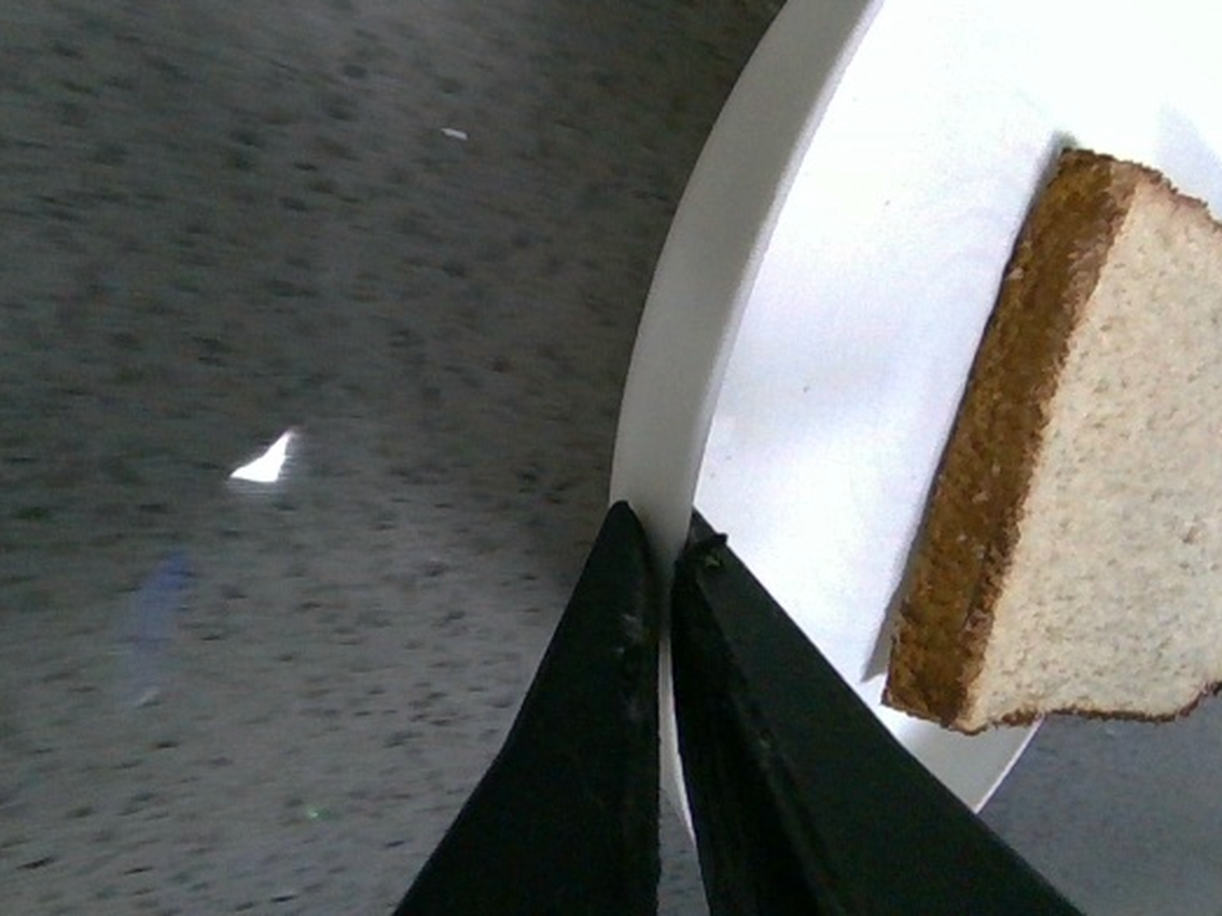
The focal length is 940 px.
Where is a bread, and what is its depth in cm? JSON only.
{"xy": [1118, 470], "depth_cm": 16.8}
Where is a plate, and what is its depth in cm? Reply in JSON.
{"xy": [856, 265], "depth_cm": 14.5}
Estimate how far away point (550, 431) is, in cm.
15.0
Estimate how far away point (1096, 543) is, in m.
0.17
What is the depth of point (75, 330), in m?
0.11
